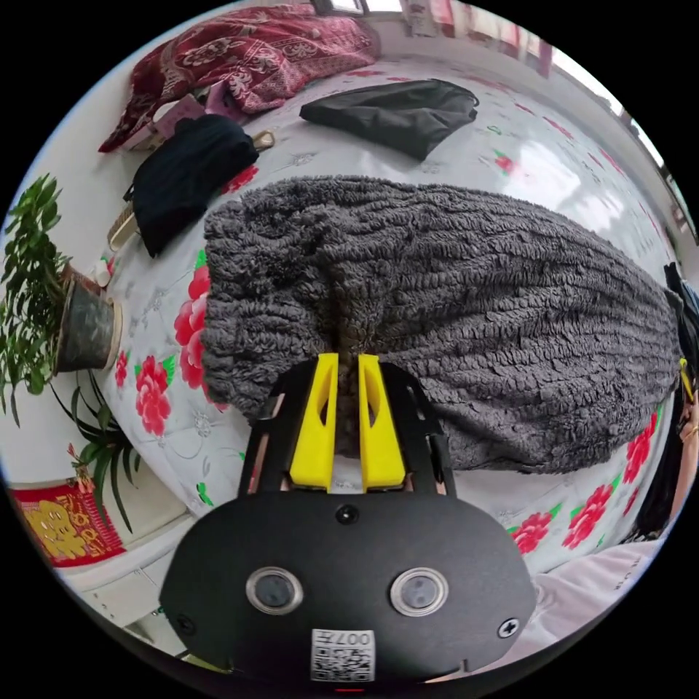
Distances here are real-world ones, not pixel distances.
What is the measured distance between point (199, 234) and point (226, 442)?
32.2cm

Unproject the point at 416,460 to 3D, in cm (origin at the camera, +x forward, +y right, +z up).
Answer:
(6.5, 2.2, -3.7)

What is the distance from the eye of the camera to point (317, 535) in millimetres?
40

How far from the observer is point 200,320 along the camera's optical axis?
0.744ft

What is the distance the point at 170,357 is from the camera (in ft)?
0.771

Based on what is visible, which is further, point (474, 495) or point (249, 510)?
point (474, 495)

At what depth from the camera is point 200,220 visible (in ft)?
0.830

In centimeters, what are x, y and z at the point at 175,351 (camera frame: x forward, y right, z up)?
(23.3, -25.9, 0.5)

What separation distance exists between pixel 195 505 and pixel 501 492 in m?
0.414

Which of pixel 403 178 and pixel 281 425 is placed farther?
pixel 403 178

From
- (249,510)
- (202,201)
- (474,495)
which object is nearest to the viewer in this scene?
(249,510)

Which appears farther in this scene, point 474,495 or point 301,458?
point 474,495

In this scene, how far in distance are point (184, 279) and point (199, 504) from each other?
34.5 centimetres

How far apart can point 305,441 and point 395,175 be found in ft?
1.011

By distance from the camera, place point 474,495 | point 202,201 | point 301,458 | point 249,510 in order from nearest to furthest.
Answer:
point 249,510, point 301,458, point 474,495, point 202,201

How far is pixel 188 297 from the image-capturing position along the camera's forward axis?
0.774ft

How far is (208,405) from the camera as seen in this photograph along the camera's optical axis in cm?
21.5

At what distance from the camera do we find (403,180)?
203mm

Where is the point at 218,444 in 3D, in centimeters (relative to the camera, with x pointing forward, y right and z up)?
(20.8, -16.7, -11.1)

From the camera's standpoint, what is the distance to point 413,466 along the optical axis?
63 mm

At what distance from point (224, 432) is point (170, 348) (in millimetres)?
160

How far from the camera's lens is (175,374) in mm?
230

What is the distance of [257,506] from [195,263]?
0.341m
